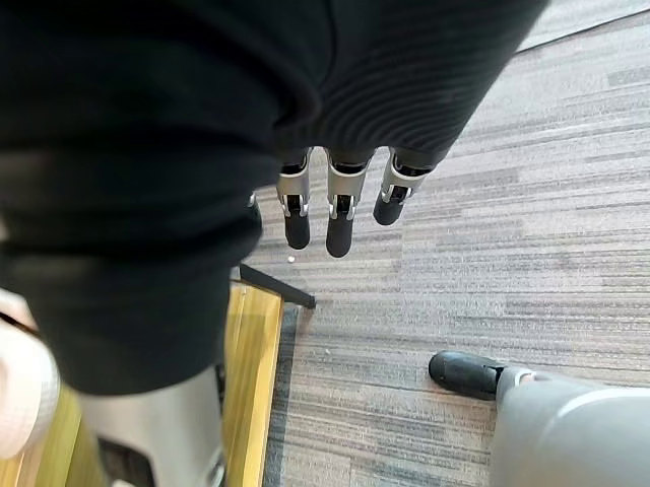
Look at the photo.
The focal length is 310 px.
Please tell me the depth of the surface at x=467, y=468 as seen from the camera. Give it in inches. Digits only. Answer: 18.9
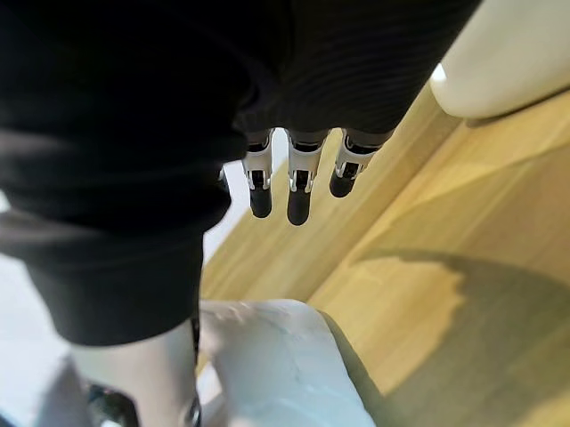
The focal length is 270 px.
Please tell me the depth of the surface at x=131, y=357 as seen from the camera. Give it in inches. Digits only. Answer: 2.3
